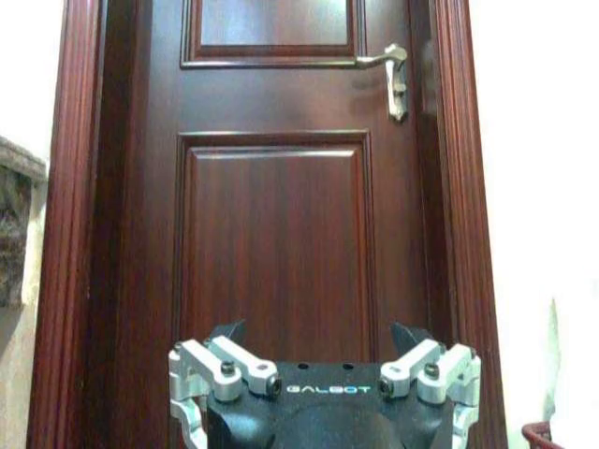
From the viewpoint of this photo, the surface at (442, 234) is 24.2 in away.
The camera is separated from the surface at (15, 287) by 20.7 in.
The camera's distance to the surface at (137, 295) comes out to 25.7 in.
The z-distance from the camera to the surface at (58, 291) is 21.2 in.
The z-distance from the camera to the surface at (122, 303) is 25.5 in.
From the viewpoint of this photo, the surface at (572, 121) is 25.1 in away.
